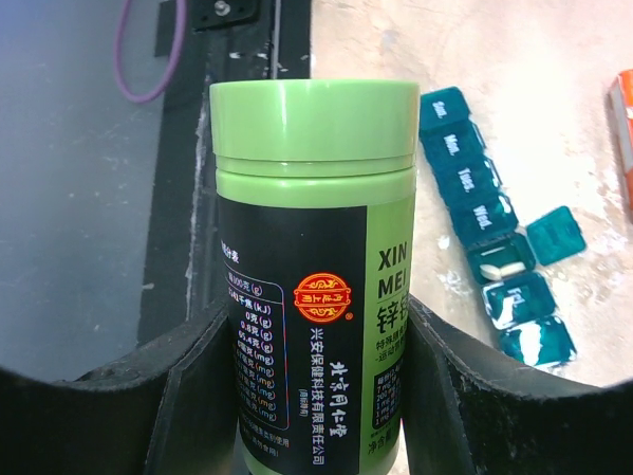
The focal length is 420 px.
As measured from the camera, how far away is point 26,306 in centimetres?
40.7

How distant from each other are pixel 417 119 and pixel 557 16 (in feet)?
1.007

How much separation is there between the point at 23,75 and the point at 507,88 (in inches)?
20.51

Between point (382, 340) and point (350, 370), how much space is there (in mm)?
10

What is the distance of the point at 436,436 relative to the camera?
8.9cm

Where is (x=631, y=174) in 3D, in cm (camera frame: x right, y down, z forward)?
(20.2, -4.1, 26.1)

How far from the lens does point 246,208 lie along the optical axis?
0.288ft

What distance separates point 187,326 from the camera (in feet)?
0.345

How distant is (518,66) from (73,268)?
0.427 m

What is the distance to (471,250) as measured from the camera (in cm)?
27.5

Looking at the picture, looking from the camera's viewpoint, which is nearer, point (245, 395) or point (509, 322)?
point (245, 395)

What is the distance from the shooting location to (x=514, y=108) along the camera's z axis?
12.11 inches

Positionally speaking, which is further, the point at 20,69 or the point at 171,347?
the point at 20,69

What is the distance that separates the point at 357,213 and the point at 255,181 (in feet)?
0.071

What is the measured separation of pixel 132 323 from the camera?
14.30 inches

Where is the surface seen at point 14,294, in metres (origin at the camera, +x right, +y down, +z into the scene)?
(-0.303, 0.057, 0.416)

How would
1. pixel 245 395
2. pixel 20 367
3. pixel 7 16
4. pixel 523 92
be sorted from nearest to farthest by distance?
1. pixel 245 395
2. pixel 523 92
3. pixel 20 367
4. pixel 7 16

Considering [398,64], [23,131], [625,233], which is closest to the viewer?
[625,233]

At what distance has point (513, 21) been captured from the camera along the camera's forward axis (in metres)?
0.323

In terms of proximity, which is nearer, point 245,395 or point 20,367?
point 245,395

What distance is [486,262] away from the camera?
278 mm

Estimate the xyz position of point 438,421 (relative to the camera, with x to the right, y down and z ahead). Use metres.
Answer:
(0.026, 0.040, 0.088)

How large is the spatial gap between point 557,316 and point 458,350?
0.660 feet
